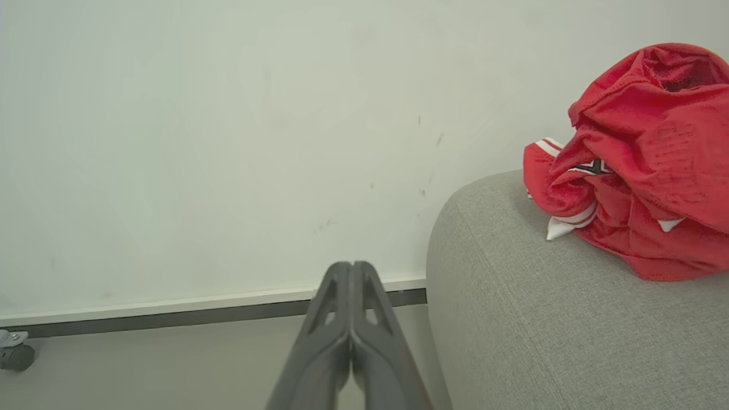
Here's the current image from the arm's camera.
| the clothing z-depth | 10.3 inches. |
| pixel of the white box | Not in the image. |
| wall (x, y) | (173, 104) |
| camera distance difference the point at (105, 32) vs the seat @ (615, 377) | 15.5 inches. |
